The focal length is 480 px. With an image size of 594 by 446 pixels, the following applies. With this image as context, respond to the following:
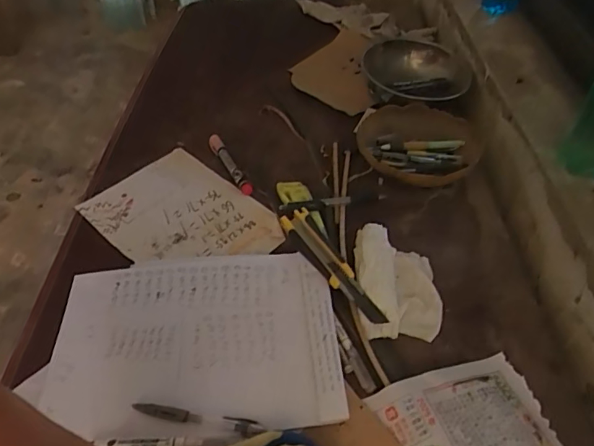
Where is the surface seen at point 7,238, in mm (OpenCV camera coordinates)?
(-879, 46, 1444)

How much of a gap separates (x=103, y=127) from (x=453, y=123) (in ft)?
4.470

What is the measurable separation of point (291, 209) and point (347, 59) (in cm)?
44.7

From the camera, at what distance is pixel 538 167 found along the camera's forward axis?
60.1 cm

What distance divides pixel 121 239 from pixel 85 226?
60 mm

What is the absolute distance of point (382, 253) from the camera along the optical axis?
0.569 meters

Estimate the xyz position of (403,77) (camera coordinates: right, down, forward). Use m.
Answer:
(0.194, -0.264, 0.866)

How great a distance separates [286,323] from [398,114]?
15.50 inches

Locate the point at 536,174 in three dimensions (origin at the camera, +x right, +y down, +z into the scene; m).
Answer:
(0.311, -0.063, 0.618)

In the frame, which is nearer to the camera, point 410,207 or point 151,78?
point 410,207

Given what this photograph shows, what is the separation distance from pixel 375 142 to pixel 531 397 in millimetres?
397

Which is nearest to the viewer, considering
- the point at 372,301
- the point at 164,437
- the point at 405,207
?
the point at 164,437

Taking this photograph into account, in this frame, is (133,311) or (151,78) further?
(151,78)

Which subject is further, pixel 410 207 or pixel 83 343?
pixel 410 207

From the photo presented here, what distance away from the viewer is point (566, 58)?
734mm

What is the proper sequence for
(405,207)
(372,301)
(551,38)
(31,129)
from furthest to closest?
(31,129) → (551,38) → (405,207) → (372,301)

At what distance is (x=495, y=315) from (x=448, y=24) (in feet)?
2.131

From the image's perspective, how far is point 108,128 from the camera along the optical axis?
5.603 ft

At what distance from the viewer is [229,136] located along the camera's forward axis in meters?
0.755

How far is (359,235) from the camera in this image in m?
0.603

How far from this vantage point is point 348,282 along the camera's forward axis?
54.2cm

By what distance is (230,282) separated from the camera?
57.1cm

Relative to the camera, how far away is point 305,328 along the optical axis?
1.689 ft
